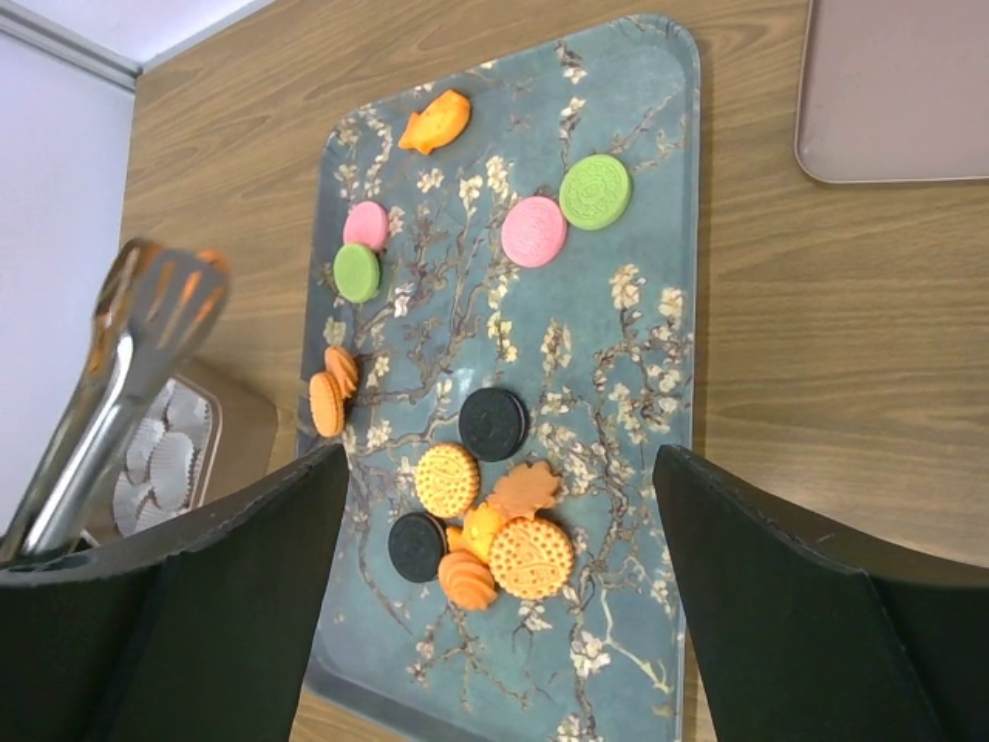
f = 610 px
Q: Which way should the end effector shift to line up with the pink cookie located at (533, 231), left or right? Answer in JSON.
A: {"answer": "right"}
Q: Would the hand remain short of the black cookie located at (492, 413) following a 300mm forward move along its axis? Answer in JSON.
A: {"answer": false}
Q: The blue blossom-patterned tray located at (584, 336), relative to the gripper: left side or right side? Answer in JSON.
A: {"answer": "right"}
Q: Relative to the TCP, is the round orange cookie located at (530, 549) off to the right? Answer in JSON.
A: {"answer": true}
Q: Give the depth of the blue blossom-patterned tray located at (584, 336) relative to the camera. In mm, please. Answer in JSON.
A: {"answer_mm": 358}
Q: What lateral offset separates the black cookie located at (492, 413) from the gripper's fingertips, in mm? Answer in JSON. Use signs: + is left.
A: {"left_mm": 5}
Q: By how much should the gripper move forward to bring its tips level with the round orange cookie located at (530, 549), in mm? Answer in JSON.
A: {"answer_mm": 58}
